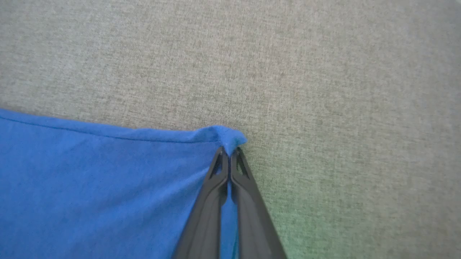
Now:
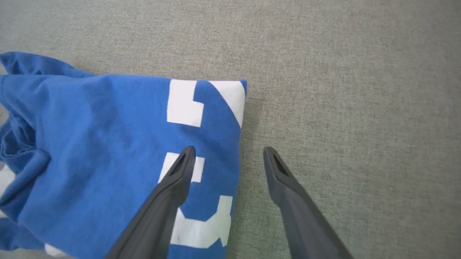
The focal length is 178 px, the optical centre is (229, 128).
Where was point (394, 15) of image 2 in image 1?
[263, 98]
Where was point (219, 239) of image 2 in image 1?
out of view
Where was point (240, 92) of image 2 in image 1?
moved
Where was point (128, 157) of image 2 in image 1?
out of view
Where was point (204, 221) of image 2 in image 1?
out of view
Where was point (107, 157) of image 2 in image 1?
out of view
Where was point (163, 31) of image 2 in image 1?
out of view
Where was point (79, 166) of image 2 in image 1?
out of view
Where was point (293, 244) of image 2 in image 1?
on the gripper
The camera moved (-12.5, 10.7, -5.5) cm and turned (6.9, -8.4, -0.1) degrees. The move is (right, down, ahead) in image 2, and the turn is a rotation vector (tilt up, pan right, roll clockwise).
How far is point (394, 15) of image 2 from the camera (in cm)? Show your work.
In image 1: (263, 98)
Lens distortion: too large to triangulate
Estimated depth ≈ 16.5 cm
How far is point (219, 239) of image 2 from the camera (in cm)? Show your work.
In image 1: out of view, so can't triangulate
Estimated depth ≈ 11.1 cm
